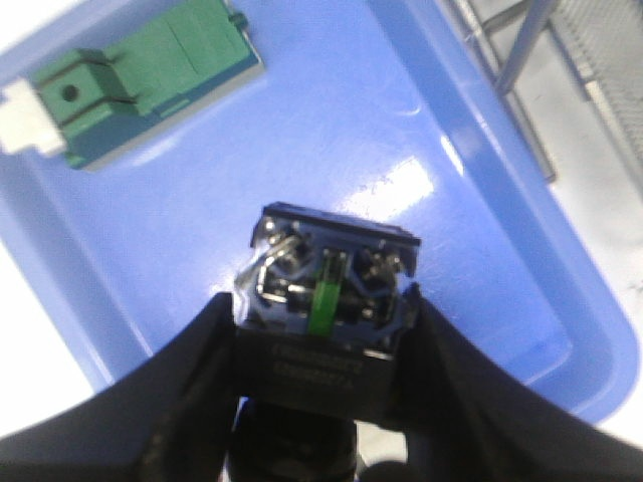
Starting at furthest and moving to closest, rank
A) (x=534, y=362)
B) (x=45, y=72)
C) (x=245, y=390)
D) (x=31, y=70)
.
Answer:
1. (x=534, y=362)
2. (x=31, y=70)
3. (x=45, y=72)
4. (x=245, y=390)

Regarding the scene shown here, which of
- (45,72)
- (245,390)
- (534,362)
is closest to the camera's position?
(245,390)

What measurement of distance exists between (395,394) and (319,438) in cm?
1.9

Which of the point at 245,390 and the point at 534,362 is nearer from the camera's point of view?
the point at 245,390

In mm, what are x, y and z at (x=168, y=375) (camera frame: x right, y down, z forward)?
(-25, 26, 82)

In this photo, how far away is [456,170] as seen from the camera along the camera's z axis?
28.3 cm

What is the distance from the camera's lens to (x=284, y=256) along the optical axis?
0.106 metres

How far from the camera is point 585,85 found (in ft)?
0.928

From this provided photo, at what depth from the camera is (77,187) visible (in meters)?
0.291

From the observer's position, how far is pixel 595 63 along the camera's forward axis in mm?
281

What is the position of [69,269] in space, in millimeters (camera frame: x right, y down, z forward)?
(-141, 28, 278)

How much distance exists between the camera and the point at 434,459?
9.0 cm

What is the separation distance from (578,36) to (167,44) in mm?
227

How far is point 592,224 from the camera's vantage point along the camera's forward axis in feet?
0.930

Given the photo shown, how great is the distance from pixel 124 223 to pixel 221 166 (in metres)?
0.066

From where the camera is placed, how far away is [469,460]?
73 mm

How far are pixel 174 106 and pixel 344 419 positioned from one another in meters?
0.208

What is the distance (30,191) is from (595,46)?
33.0 cm

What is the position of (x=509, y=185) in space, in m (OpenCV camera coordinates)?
(0.098, -0.018, 0.259)

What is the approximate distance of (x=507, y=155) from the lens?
254mm

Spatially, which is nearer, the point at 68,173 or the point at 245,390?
the point at 245,390
